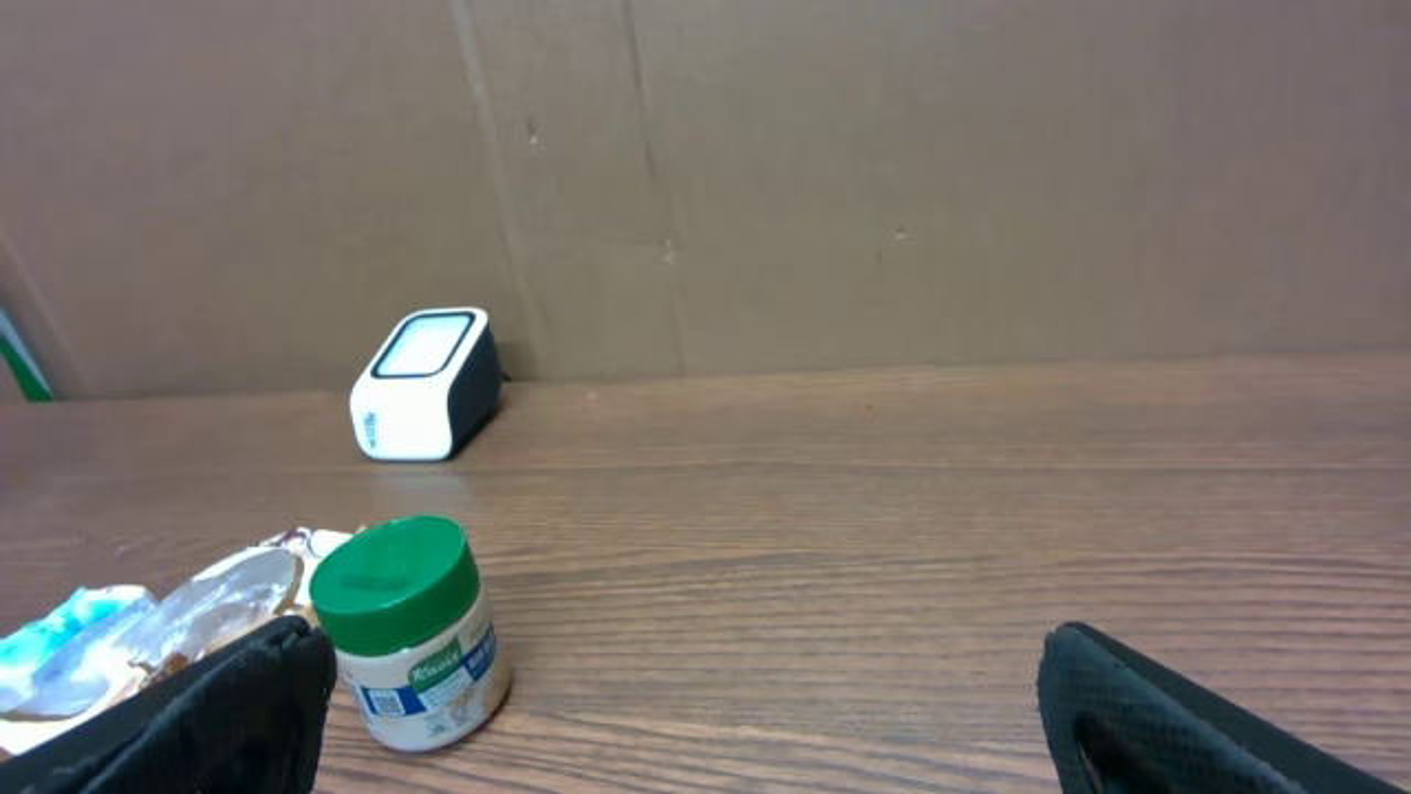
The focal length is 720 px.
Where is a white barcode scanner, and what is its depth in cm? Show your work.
Position in the image: (424, 400)
Edge pixels: (356, 383), (499, 383)
Size in the image = 499 - 356 = 143 px
Real size ≈ 11.5 cm
Distance = focal length * real size / size in the image = 720 * 11.5 / 143 = 57.9 cm
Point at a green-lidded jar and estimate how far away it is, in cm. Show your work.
Position in the image: (393, 587)
Edge pixels: (372, 528), (454, 740)
Size in the image = sqrt((454 - 372)^2 + (740 - 528)^2) = 227 px
Real size ≈ 10.0 cm
Distance = focal length * real size / size in the image = 720 * 10.0 / 227 = 31.7 cm
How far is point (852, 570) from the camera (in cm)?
39.0
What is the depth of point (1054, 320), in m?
0.577
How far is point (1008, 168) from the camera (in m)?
0.536
